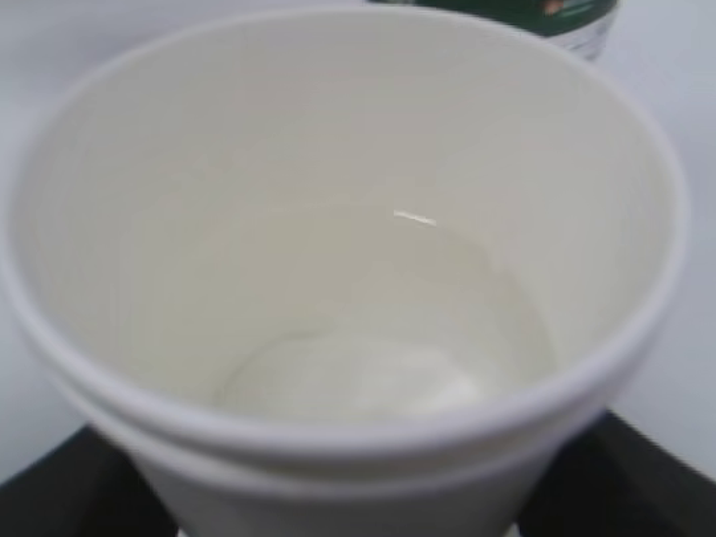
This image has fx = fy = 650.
Which is nearest the camera out of the spot at pixel <395, 118> and the spot at pixel <427, 397>? Answer: The spot at pixel <395, 118>.
The cup at <326, 231>: less than 5 centimetres from camera? Answer: No.
distance from the spot at pixel <238, 289> to the spot at pixel <183, 226>? A rough figure will do. Answer: 2 centimetres.
Find the distance between the spot at pixel <183, 226> and the camera. A rough figure will do. Answer: 11 centimetres.
Tell me if the spot at pixel <19, 53> is farther away than the spot at pixel <68, 131>. Answer: Yes.
Need the closer of the spot at pixel <59, 489> and the spot at pixel <238, 289> to the camera. Answer: The spot at pixel <59, 489>.
If you measured straight from the cup at <326, 231> to the spot at pixel <59, 489> with a ruler, what would you get? A rough figure will do. Answer: 7 centimetres.
Distance of the spot at pixel <19, 53> relative to the spot at pixel <395, 118>? A rough figure will do. Answer: 25 centimetres.
